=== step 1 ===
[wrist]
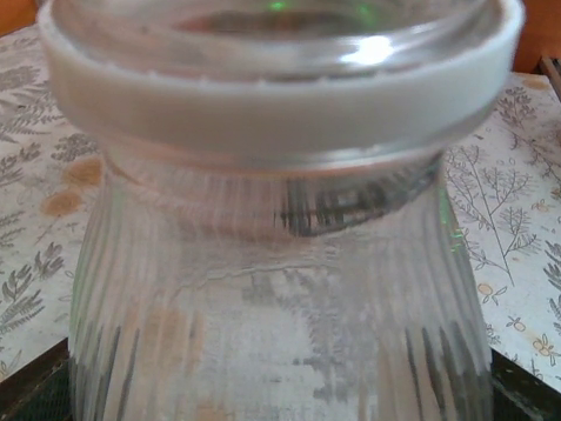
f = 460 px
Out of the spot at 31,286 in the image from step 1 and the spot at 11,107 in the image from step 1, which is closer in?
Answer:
The spot at 31,286 in the image from step 1.
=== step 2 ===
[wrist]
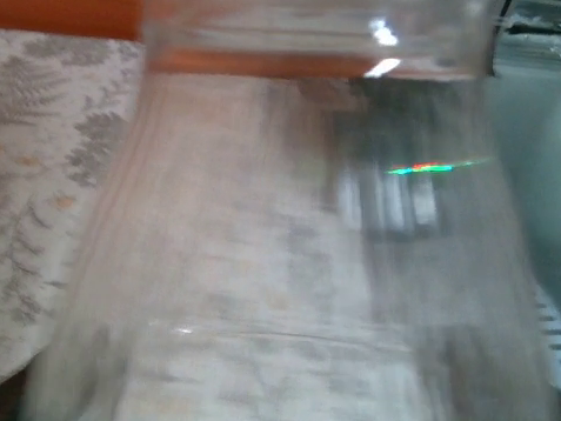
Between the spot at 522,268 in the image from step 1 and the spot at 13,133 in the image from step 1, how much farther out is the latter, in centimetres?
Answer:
11.0 centimetres.
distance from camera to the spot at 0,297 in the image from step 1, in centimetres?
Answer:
25.3 centimetres.
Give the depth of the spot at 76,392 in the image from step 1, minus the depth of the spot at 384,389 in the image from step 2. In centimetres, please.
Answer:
-18.8 centimetres.
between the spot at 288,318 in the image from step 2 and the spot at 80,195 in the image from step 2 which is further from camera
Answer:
The spot at 80,195 in the image from step 2.
